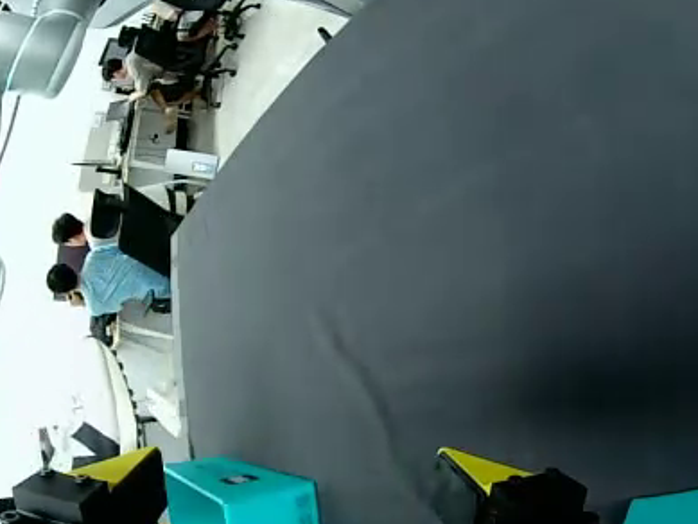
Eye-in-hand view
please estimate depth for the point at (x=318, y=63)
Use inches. 22.6 inches
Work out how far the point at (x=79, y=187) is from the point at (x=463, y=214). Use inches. 138.7 inches
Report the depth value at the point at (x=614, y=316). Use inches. 9.3 inches
